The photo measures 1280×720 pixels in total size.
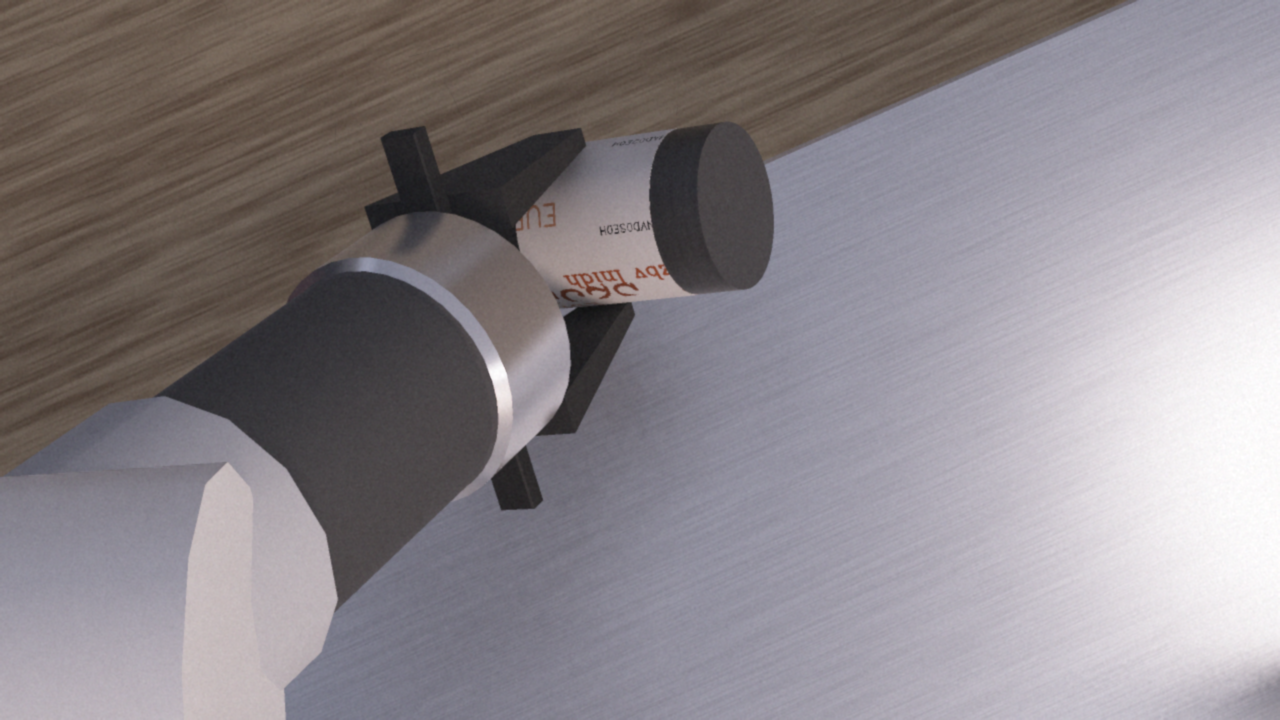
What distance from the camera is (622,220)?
56.0 centimetres

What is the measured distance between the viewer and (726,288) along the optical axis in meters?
0.57

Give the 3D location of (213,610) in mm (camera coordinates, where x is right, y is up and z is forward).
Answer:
(-77, -45, 365)

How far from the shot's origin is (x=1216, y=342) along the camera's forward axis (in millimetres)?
816

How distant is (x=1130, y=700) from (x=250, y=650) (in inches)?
19.54

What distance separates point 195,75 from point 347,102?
121 millimetres

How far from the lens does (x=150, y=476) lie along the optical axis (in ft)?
1.23

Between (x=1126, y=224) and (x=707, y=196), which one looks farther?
(x=1126, y=224)

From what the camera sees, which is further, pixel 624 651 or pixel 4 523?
pixel 624 651

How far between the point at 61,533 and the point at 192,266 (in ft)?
4.07

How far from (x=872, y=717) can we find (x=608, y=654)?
10.8 centimetres

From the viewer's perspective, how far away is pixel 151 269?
1.57m

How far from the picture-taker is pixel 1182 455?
2.664ft

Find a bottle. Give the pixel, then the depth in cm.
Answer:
(653, 218), 55.6 cm

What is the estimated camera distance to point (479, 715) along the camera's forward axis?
805mm

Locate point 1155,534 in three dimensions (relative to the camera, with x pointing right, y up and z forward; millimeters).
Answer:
(206, -70, 809)

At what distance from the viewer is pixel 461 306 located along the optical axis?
1.589ft

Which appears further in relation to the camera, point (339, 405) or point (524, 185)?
point (524, 185)
